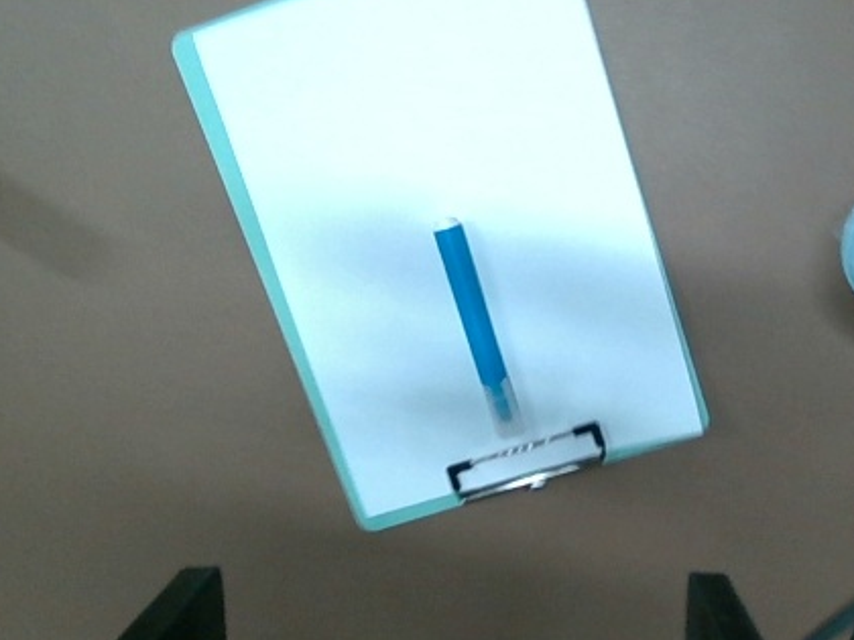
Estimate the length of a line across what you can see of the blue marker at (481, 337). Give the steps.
Actual size: about 13.0 cm
Edges: (445, 220), (510, 430)
Apparent size = sqrt((510 - 445)^2 + (430 - 220)^2) = 220 px
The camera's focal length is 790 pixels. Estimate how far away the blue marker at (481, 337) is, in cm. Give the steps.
Depth = focal length * actual size / apparent size = 790 * 13.0 / 220 = 46.7 cm
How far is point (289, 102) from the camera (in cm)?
43.6
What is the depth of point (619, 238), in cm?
44.4
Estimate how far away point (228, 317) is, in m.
0.462
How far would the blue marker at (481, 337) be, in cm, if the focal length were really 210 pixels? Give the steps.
Depth = focal length * actual size / apparent size = 210 * 13.0 / 220 = 12.4 cm
